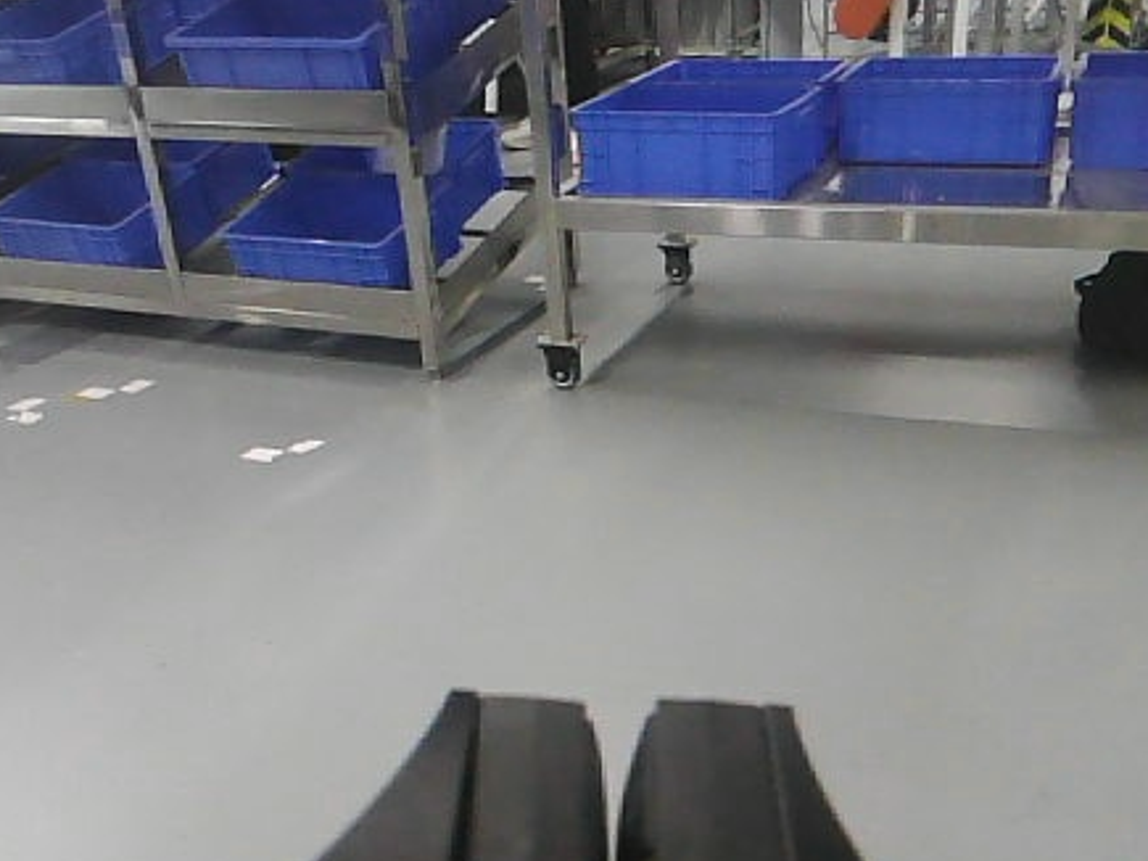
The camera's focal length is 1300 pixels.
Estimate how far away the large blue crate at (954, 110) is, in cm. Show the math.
Real size ≈ 39.2 cm
Edge pixels: (840, 110), (1056, 110)
Apparent size = 1056 − 840 = 216 px
Distance from the camera = focal length × real size / apparent size = 1300 × 39.2 / 216 = 235.9 cm
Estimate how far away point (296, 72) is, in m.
2.469
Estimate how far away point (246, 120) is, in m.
2.550
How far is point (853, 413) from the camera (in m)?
2.353
